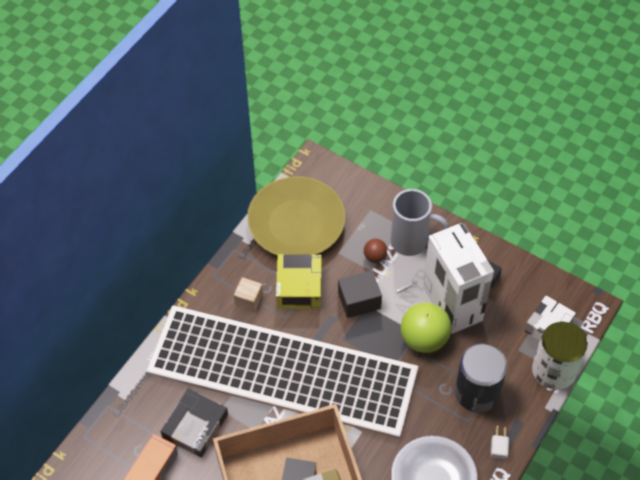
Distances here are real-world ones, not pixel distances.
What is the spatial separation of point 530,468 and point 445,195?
0.76m

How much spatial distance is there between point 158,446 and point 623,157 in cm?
172.8

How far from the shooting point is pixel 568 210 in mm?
3047

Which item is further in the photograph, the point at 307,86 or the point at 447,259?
the point at 307,86

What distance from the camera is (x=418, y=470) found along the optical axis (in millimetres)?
1892

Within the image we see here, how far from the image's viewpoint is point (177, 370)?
6.484 feet

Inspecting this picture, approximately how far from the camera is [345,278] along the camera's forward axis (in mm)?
2034

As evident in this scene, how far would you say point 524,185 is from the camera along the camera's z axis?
309.1 centimetres

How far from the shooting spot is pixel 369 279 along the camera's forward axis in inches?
80.02

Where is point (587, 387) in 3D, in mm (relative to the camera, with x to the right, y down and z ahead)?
(625, 345, 2779)

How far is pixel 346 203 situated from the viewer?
217.5cm

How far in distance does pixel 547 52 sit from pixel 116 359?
163.2cm

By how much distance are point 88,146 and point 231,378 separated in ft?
1.47

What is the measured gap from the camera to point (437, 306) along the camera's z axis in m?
1.98

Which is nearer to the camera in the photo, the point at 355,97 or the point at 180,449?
the point at 180,449

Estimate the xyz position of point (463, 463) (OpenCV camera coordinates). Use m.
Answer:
(0.228, 0.355, 1.886)

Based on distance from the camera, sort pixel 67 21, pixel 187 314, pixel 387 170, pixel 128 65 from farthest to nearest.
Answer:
pixel 67 21 → pixel 387 170 → pixel 187 314 → pixel 128 65
